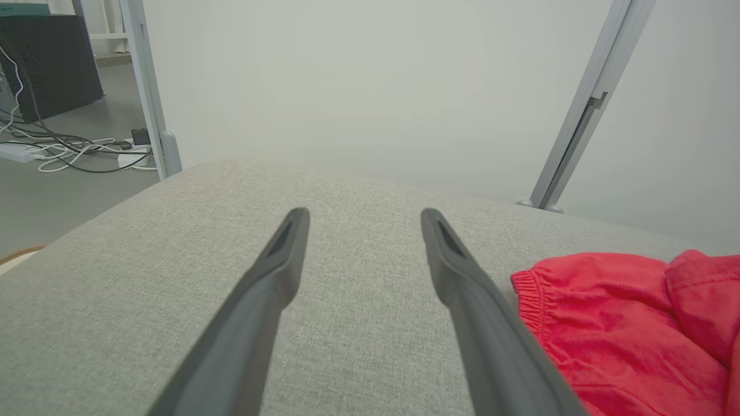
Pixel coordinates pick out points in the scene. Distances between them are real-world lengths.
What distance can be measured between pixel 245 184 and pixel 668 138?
798 mm

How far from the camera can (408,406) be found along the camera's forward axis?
17.2 cm

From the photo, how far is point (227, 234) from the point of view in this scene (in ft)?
0.94

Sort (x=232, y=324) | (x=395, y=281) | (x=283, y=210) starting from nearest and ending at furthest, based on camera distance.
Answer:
(x=232, y=324) < (x=395, y=281) < (x=283, y=210)

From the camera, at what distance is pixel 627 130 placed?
57.4 centimetres

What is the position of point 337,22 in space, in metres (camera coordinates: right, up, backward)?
(-0.067, 0.385, -0.592)

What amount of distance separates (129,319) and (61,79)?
1.88 meters

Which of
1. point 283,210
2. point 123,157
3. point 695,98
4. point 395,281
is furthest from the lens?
point 123,157

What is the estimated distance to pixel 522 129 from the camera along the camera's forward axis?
616 mm

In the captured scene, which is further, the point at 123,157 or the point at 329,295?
the point at 123,157

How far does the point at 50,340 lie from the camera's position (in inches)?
7.22

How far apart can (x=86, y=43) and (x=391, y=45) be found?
5.839 feet

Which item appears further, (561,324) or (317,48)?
(317,48)

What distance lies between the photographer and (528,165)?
0.65 meters

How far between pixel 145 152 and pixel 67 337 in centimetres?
127.8

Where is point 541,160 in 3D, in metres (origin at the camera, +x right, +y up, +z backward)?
(0.380, 0.106, -0.641)

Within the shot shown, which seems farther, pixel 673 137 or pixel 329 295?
pixel 673 137

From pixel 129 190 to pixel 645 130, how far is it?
57.87 inches

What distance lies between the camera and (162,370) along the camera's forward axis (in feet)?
0.58

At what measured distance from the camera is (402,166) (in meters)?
0.72

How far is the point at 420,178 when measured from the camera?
0.73 meters

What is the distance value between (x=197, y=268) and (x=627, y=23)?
2.476 feet

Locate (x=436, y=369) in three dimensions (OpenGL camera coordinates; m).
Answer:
(0.043, -0.104, -0.191)
